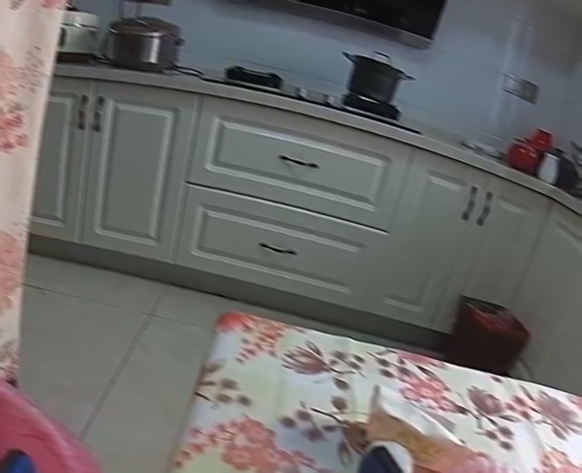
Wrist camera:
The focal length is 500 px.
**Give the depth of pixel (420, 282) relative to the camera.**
6.1 feet

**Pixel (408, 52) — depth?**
6.9 feet

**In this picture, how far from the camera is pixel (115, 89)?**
5.4 feet

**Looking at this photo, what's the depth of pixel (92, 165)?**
5.7 feet

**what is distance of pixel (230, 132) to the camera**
5.6 feet

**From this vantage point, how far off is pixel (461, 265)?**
6.0 feet

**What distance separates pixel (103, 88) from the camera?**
5.4 feet

